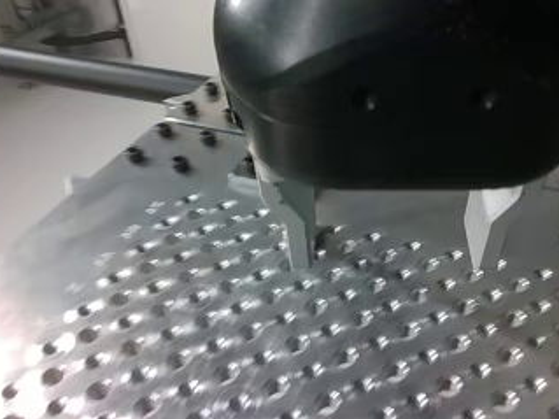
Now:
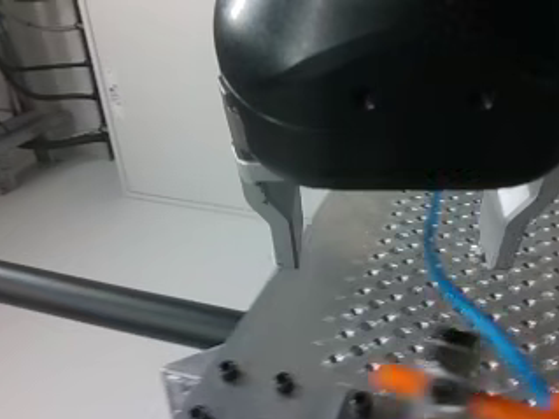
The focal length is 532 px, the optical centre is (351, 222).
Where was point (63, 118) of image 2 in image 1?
[82, 15]
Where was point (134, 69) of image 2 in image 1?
out of view
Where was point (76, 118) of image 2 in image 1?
[94, 15]
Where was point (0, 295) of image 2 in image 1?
[40, 75]
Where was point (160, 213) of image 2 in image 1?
hidden
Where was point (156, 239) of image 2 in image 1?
hidden
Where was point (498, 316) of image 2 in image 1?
hidden
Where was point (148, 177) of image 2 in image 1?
hidden
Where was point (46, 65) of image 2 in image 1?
out of view
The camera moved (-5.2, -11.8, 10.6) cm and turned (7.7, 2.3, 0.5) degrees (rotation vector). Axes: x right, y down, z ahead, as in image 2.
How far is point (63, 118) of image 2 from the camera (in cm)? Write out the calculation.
In image 1: (82, 15)
Lens distortion: small
With the camera's turn undone = (82, 15) rotated by (-7.7, -2.3, -0.5) degrees = (65, 93)
Disparity in y = 93 - 118 = -25 px
Pixels from centre = 93 - 222 = -129 px
Depth = (focal length × move down - pixels from centre × move ahead) / disparity = (532 × (-11.8) - (-129) × 10.6) / (-25) = (-6277.6 - (-1367.4)) / (-25) = -4910.2 / (-25) = 196.4 cm
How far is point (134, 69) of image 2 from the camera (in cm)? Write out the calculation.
In image 1: out of view, so can't triangulate
Depth by eye ≈ 156.0 cm
